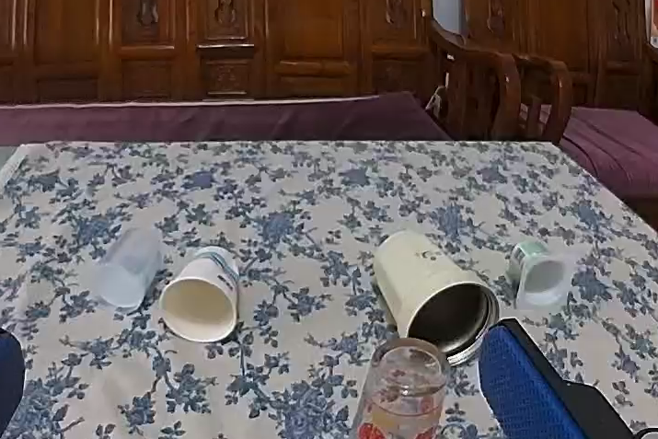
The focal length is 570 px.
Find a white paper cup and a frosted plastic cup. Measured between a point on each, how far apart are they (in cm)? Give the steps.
White paper cup: pixel (200, 301), depth ≈ 50.4 cm
Frosted plastic cup: pixel (128, 268), depth ≈ 54.4 cm
Gap in the image plane ≈ 7.8 cm
Depth gap = 54.4 − 50.4 = 4.0 cm
Straight-line distance = √(gap in the image plane² + depth gap²) = √(7.8² + 4.0²) = 8.8 cm
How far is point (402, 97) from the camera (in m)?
1.540
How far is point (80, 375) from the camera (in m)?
0.467
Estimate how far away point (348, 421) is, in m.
0.423
